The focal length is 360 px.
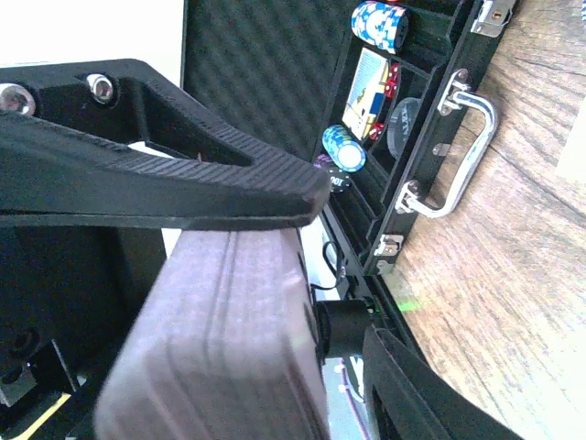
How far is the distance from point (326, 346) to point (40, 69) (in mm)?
342

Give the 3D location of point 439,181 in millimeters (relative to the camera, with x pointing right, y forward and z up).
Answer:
(133, 317, 34)

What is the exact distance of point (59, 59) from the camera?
0.46 m

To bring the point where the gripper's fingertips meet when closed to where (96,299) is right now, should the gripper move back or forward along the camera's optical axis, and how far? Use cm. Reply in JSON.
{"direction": "forward", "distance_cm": 2.1}

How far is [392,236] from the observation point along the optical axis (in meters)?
0.35

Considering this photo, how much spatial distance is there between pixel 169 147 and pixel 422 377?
81 mm

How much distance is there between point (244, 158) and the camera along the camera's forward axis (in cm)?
7.4

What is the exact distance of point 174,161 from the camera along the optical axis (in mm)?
66

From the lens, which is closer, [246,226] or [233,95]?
[246,226]

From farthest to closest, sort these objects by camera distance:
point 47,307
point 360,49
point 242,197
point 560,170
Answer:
point 360,49, point 560,170, point 47,307, point 242,197

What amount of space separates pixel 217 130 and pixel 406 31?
1.112ft

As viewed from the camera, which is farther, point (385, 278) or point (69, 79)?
point (385, 278)

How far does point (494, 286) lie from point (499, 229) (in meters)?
0.04

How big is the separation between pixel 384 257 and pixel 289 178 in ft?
1.05

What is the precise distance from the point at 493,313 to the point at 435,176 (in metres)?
0.13

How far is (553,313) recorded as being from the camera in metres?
0.21

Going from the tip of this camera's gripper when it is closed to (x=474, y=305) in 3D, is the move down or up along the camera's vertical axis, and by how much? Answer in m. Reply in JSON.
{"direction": "down", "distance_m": 0.032}

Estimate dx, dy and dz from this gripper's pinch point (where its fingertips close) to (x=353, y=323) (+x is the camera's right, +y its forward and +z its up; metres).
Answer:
(0.064, 0.279, -0.074)

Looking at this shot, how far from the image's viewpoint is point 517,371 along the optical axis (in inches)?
9.29

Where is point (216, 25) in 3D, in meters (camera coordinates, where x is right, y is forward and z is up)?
(-0.093, 0.443, 0.243)

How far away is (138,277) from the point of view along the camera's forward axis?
0.420ft

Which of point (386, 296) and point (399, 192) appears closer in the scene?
point (399, 192)

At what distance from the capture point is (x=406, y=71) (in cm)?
34.6

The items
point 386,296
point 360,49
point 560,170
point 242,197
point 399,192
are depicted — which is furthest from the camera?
point 360,49

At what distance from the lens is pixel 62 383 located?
0.12 meters

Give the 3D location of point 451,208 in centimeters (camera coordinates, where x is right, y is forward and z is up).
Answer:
(13.3, 29.4, 0.9)

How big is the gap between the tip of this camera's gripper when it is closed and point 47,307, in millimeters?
70
